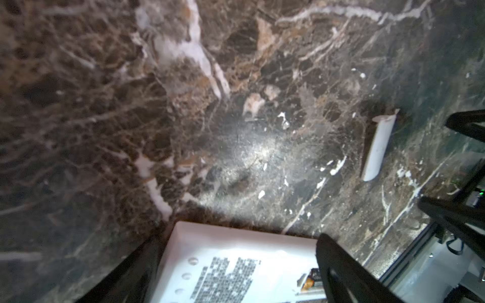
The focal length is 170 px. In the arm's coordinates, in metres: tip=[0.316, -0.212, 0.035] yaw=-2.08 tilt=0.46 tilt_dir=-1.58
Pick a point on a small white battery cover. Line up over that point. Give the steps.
Small white battery cover: at (378, 147)
Where the gripper would land: (226, 227)
Gap right in the image ≈ 0.149 m
Gap up in the image ≈ 0.033 m
Image right, in the arm's axes = (cos(yaw), sin(yaw)) = (cos(-2.08), sin(-2.08)) = (-0.487, -0.873)
Image up, in the arm's axes = (-sin(yaw), cos(yaw)) = (0.873, -0.487)
Move = gap right × image right + gap up × image up = 0.149 × (-0.487, -0.873) + 0.033 × (0.873, -0.487) = (-0.044, -0.146) m
Goal = tip + move = (0.316, -0.212) + (-0.044, -0.146) = (0.272, -0.358) m
Length of the move = √((-0.044)² + (-0.146)²) = 0.152 m
Lined up already (within 0.02 m)? 0.152 ≥ 0.02, so no
